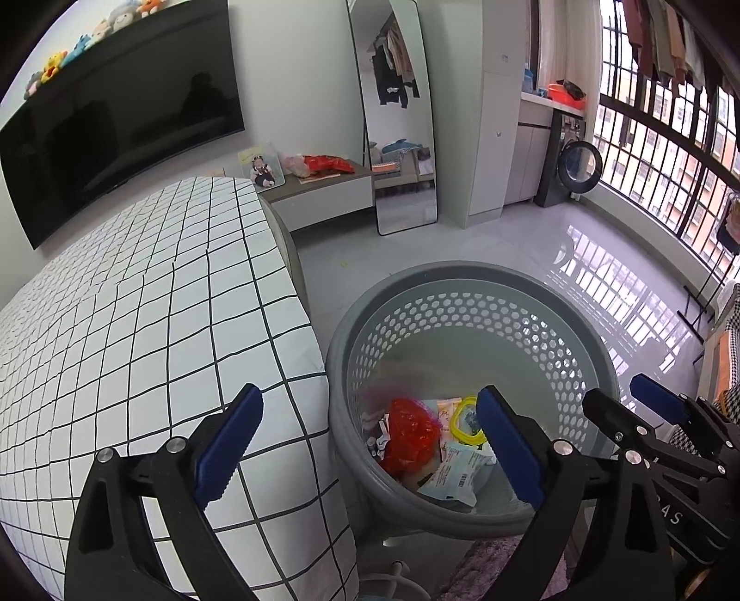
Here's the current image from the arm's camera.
pixel 349,475 distance from lens ... 175 millimetres
more distant: pixel 592,288 or pixel 393,420 ... pixel 592,288
Euclidean distance pixel 396,416 to pixel 236,432 ... 270 millimetres
depth to pixel 430,471 ... 328 millimetres
distance between pixel 592,288 and pixel 349,475 ... 1711 millimetres
pixel 236,432/pixel 396,416 closer to camera ... pixel 236,432
pixel 591,353 depth (from camera) ... 211 millimetres
3D dist pixel 430,471 to pixel 393,420 ... 99 millimetres
